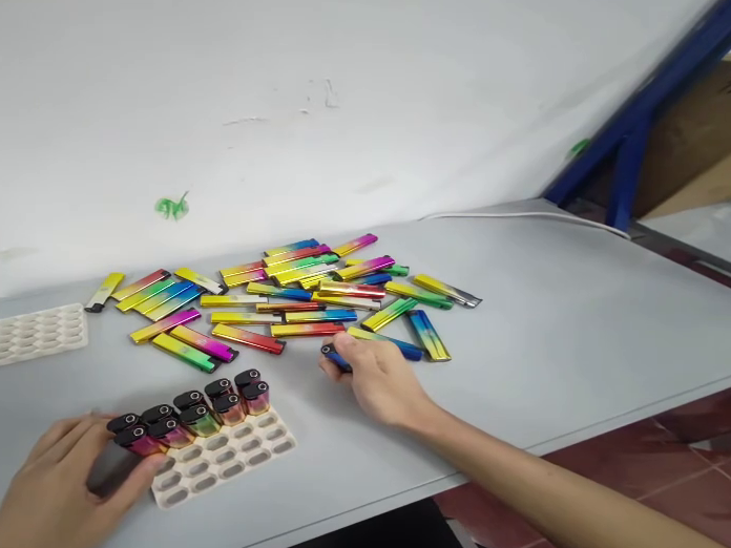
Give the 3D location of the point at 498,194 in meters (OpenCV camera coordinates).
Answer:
(0.205, -0.171, 0.687)

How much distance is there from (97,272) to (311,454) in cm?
37.2

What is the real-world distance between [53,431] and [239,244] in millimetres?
341

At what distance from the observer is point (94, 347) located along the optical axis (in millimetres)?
278

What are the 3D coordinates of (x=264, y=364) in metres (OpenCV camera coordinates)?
(-0.100, 0.121, 0.318)

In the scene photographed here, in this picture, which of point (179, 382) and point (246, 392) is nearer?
point (246, 392)

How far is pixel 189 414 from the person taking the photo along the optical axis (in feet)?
0.617

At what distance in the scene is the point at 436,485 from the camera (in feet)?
0.876

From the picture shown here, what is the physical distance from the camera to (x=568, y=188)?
72.3cm

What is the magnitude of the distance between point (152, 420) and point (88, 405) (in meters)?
0.129

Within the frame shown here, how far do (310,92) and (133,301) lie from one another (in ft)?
1.109

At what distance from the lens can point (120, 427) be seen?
0.170m

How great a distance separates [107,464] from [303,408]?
0.585ft

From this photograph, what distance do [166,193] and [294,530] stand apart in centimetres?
42.5

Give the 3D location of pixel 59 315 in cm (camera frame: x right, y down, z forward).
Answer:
(-33.9, 5.6, 29.3)

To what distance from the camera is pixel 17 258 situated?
0.292 m

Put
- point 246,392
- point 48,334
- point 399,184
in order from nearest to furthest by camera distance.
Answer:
point 246,392, point 48,334, point 399,184

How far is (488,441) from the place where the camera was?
0.860 feet

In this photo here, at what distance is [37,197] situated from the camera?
10.81 inches

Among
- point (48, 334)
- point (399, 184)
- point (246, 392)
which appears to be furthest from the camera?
point (399, 184)

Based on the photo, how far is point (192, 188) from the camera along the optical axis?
1.157ft

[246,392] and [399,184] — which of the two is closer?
[246,392]
